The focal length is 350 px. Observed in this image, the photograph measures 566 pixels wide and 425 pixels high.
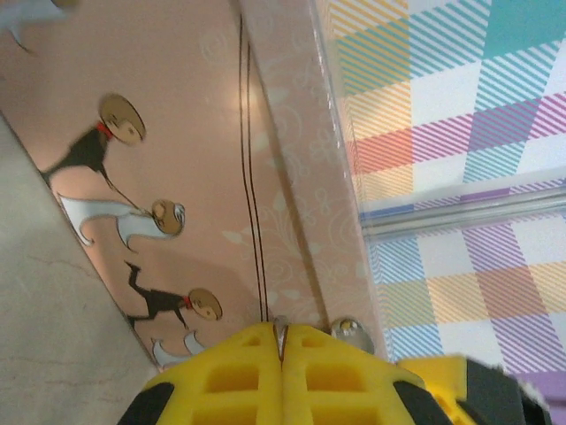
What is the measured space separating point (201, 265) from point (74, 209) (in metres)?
0.041

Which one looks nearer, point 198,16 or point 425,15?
point 198,16

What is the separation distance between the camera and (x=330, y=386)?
0.237ft

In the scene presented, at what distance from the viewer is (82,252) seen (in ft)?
0.356

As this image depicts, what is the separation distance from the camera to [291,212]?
0.089 metres

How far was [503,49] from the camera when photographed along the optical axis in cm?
41.9

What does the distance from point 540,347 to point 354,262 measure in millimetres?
655

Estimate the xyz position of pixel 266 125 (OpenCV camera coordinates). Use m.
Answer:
(-0.003, -0.021, 0.082)

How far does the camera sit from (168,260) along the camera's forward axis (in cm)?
10.5

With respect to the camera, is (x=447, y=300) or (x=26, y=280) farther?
(x=447, y=300)

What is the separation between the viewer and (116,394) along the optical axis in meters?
0.111

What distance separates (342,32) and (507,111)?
28.5 centimetres

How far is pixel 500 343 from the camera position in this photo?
1.901 ft

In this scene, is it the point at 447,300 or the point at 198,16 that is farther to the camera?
the point at 447,300

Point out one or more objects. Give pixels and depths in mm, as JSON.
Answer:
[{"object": "key", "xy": [280, 331], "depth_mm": 85}, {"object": "pink tin", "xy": [203, 177], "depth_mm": 90}]

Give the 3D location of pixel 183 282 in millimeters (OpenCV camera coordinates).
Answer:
(-29, 21, 107)

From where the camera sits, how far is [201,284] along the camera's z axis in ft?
0.349

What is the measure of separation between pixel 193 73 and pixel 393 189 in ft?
2.070
